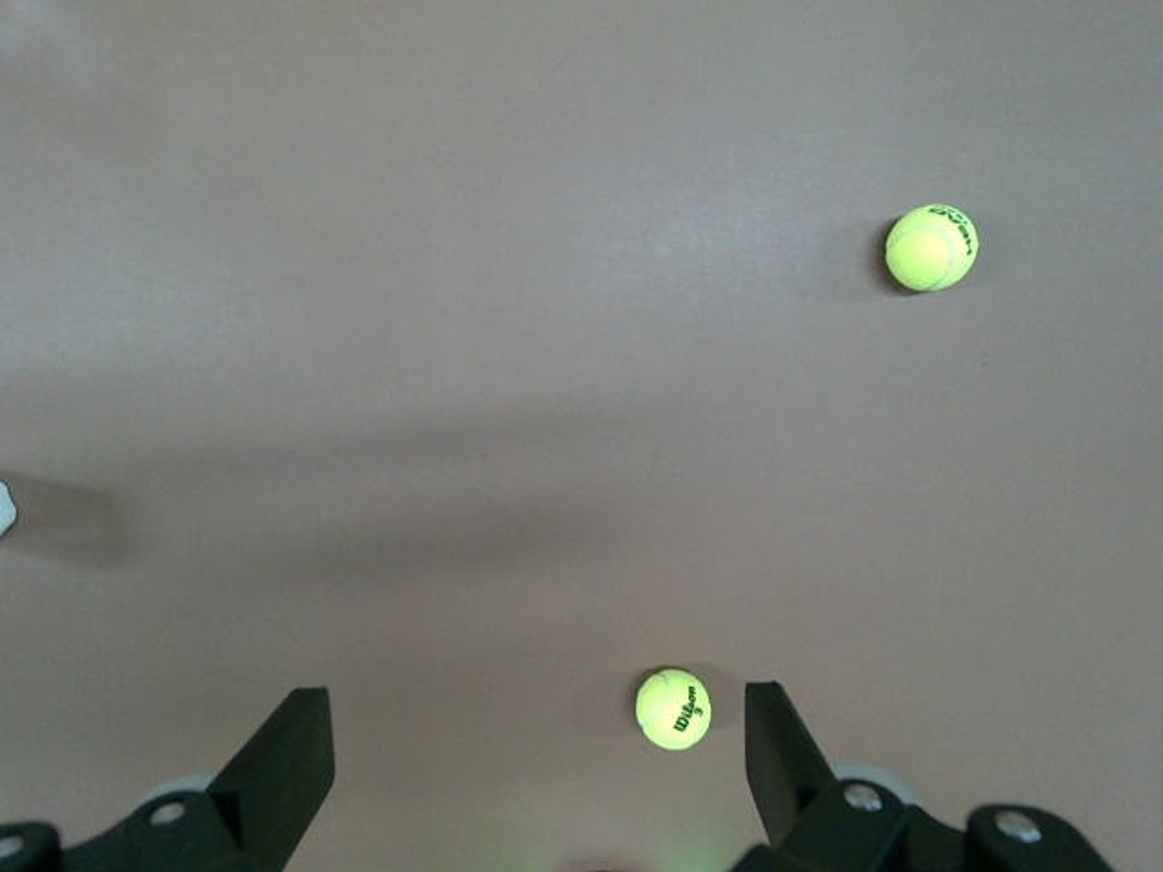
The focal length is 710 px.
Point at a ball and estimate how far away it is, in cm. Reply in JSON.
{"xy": [931, 249], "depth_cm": 53.8}
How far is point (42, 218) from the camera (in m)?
0.614
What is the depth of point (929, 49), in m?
0.562
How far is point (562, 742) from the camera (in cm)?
69.1
